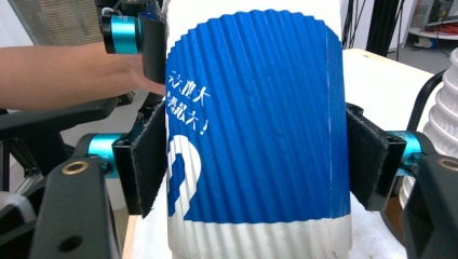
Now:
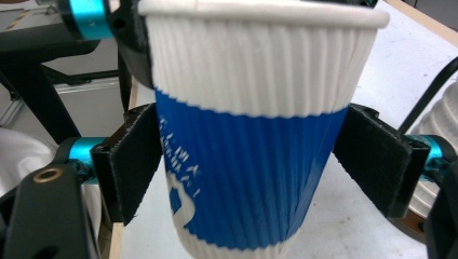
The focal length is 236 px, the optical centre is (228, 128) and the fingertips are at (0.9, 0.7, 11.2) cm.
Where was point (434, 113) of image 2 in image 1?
[426, 132]
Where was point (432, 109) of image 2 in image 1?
[424, 129]
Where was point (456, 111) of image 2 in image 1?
[443, 125]
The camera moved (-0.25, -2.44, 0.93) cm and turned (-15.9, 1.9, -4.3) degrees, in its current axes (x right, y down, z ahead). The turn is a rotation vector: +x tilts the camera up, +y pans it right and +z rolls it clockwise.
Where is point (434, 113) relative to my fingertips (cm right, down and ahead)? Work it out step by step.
In image 1: (426, 132)
Lens distortion: small
Corrected for the turn = (426, 132) rotated by (15.9, -1.9, 4.3) degrees = (419, 81)
Parallax in y = 81 - 113 = -32 px
Pixels from centre = 81 - 128 = -47 px
Depth = (focal length × move down - pixels from centre × move ahead) / parallax = (236 × (-2.44) - (-47) × 0.93) / (-32) = (-575.84 - (-43.71)) / (-32) = -532.13 / (-32) = 16.6 cm
Right of the camera ≈ 14.7 cm
Down from the camera ≈ -1.1 cm
From the fingertips = (right, down, depth) - fingertips = (14.7, -1.1, 16.6) - (0.9, 0.7, 11.2) = (13.8, -1.8, 5.4) cm
Between the fingers? no
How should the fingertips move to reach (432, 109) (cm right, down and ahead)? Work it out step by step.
In image 1: (424, 129)
Lens distortion: small
Corrected for the turn = (424, 129) rotated by (15.9, -1.9, 4.3) degrees = (418, 78)
Parallax in y = 78 - 109 = -31 px
Pixels from centre = 78 - 128 = -50 px
Depth = (focal length × move down - pixels from centre × move ahead) / parallax = (236 × (-2.44) - (-50) × 0.93) / (-31) = (-575.84 - (-46.5)) / (-31) = -529.34 / (-31) = 17.1 cm
Right of the camera = (x - centre x) × depth / focal length = (432 - 228) × 17.1 / 236 = 14.8 cm
Down from the camera = (y - centre y) × depth / focal length = (109 - 128) × 17.1 / 236 = -1.4 cm
From the fingertips = (right, down, depth) - fingertips = (14.8, -1.4, 17.1) - (0.9, 0.7, 11.2) = (13.9, -2.1, 5.9) cm
Between the fingers? no
